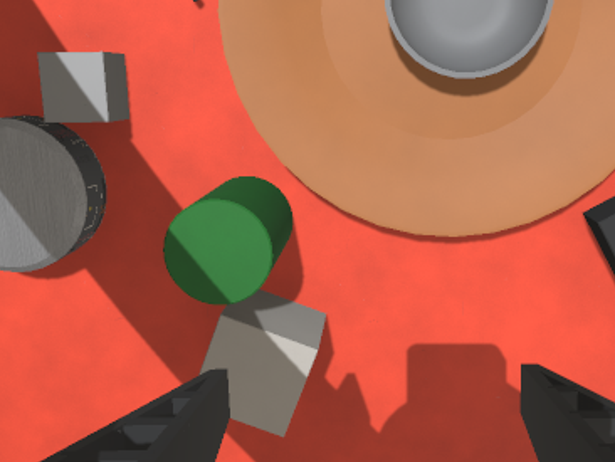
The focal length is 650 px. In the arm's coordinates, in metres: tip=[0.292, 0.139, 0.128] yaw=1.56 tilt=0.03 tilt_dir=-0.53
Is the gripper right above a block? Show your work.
Block: at (264, 357)
Where the gripper would land: (377, 211)
Offset right in the picture ≈ -0.060 m
Offset up in the picture ≈ -0.071 m
Picture right, in the arm's axes = (cos(yaw), sin(yaw)) = (cos(1.56), sin(1.56)) = (0.011, 1.000)
Picture up, in the arm's axes = (-sin(yaw), cos(yaw)) = (-1.000, 0.011)
Move = offset right * picture right + offset up * picture up = -0.060 * (0.011, 1.000) + (-0.071) * (-1.000, 0.011) = (0.070, -0.061) m
Goal = tip + move = (0.292, 0.139) + (0.070, -0.061) = (0.362, 0.078) m
Length of the move = sqrt(0.070^2 + (-0.061)^2) = 0.093 m
Lined up (within 0.02 m)? 0.093 >= 0.02, so no
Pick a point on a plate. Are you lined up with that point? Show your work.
Plate: at (412, 116)
Where the gripper would land: (377, 211)
Offset right in the picture ≈ 0.020 m
Offset up in the picture ≈ 0.051 m
Picture right, in the arm's axes = (cos(yaw), sin(yaw)) = (cos(1.56), sin(1.56)) = (0.011, 1.000)
Picture up, in the arm's axes = (-sin(yaw), cos(yaw)) = (-1.000, 0.011)
Move = offset right * picture right + offset up * picture up = 0.020 * (0.011, 1.000) + 0.051 * (-1.000, 0.011) = (-0.051, 0.021) m
Goal = tip + move = (0.292, 0.139) + (-0.051, 0.021) = (0.241, 0.160) m
Length of the move = sqrt((-0.051)^2 + 0.021^2) = 0.055 m
Lined up (within 0.02 m)? 0.055 >= 0.02, so no
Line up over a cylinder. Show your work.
Cylinder: at (229, 241)
Where the gripper would land: (377, 211)
Offset right in the picture ≈ -0.070 m
Offset up in the picture ≈ -0.002 m
Picture right, in the arm's axes = (cos(yaw), sin(yaw)) = (cos(1.56), sin(1.56)) = (0.011, 1.000)
Picture up, in the arm's axes = (-sin(yaw), cos(yaw)) = (-1.000, 0.011)
Move = offset right * picture right + offset up * picture up = -0.070 * (0.011, 1.000) + (-0.002) * (-1.000, 0.011) = (0.001, -0.070) m
Goal = tip + move = (0.292, 0.139) + (0.001, -0.070) = (0.293, 0.069) m
Length of the move = sqrt(0.001^2 + (-0.070)^2) = 0.070 m
Already lined up (within 0.02 m)? 0.070 >= 0.02, so no
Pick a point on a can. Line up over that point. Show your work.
Can: at (17, 192)
Where the gripper would land: (377, 211)
Offset right in the picture ≈ -0.192 m
Offset up in the picture ≈ 0.016 m
Picture right, in the arm's axes = (cos(yaw), sin(yaw)) = (cos(1.56), sin(1.56)) = (0.011, 1.000)
Picture up, in the arm's axes = (-sin(yaw), cos(yaw)) = (-1.000, 0.011)
Move = offset right * picture right + offset up * picture up = -0.192 * (0.011, 1.000) + 0.016 * (-1.000, 0.011) = (-0.018, -0.192) m
Goal = tip + move = (0.292, 0.139) + (-0.018, -0.192) = (0.274, -0.053) m
Length of the move = sqrt((-0.018)^2 + (-0.192)^2) = 0.193 m
Already lined up (within 0.02 m)? 0.193 >= 0.02, so no
